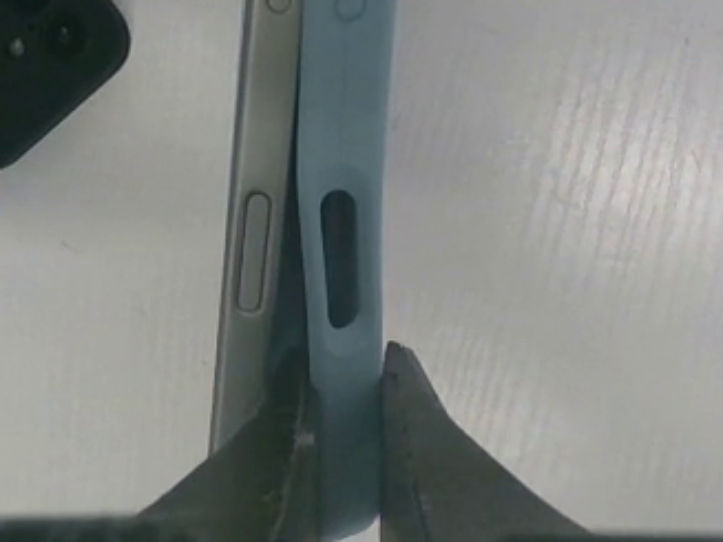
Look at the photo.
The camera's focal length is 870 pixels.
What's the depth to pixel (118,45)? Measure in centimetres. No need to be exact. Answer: Approx. 26 centimetres.
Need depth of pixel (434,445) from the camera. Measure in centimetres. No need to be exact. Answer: Approx. 10 centimetres.
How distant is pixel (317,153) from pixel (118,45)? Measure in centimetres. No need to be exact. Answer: Approx. 18 centimetres.
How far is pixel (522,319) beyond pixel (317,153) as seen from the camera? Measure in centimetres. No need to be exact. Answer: Approx. 16 centimetres.
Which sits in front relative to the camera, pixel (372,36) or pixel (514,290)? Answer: Pixel (372,36).
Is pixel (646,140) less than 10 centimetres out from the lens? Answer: No.
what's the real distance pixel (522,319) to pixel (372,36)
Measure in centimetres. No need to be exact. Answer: Approx. 18 centimetres.
